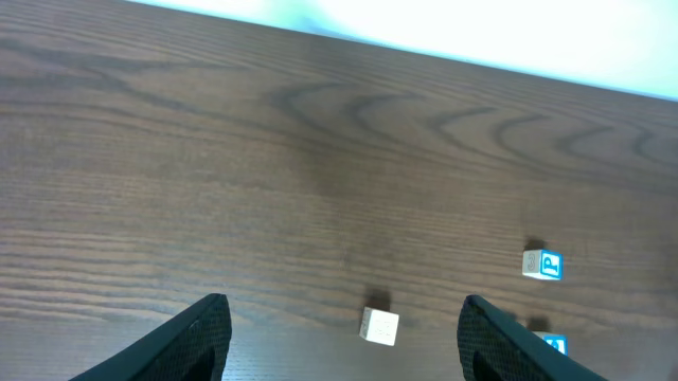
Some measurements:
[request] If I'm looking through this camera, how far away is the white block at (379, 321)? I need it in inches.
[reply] around 14 in
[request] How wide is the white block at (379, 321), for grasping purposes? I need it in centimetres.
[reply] around 4 cm
